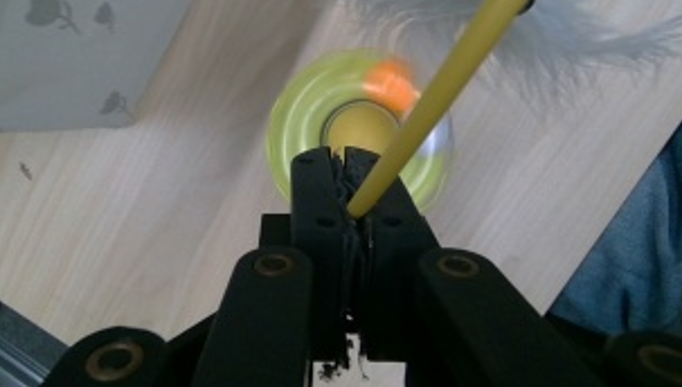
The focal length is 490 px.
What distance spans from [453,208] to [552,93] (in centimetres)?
9.6

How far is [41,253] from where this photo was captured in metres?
0.373

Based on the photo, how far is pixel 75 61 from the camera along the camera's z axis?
0.792 feet

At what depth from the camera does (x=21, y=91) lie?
21.7 centimetres

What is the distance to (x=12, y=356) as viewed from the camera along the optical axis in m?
1.101

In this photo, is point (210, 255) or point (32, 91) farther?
point (210, 255)

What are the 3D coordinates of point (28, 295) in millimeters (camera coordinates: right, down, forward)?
(-256, 84, 381)

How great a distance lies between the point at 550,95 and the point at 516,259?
11.0 cm

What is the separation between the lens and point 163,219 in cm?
35.9

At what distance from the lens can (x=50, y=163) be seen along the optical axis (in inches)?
14.17

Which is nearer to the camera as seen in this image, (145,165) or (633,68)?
(633,68)

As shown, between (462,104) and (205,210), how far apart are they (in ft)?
0.639

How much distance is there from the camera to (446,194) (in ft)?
1.111

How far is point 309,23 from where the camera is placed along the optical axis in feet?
1.070

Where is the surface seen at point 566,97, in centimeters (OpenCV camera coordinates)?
(14.2, -6.1, 32.2)

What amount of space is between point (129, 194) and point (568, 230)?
31.0cm

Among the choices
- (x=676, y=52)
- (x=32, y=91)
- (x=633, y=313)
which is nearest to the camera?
(x=32, y=91)
